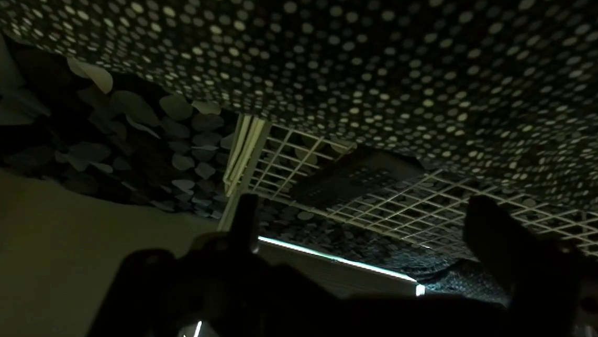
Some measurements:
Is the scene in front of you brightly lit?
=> No, it's dim.
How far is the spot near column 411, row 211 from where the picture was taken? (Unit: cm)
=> Roughly 43.6 centimetres from the viewpoint.
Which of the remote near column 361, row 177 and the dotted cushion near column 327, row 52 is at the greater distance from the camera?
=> The remote is the farther one.
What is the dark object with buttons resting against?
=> It is resting against the pale wire grid.
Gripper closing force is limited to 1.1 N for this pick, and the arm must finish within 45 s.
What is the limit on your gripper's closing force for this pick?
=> 1.1 N
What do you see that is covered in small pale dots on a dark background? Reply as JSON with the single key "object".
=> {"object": "dotted fabric"}
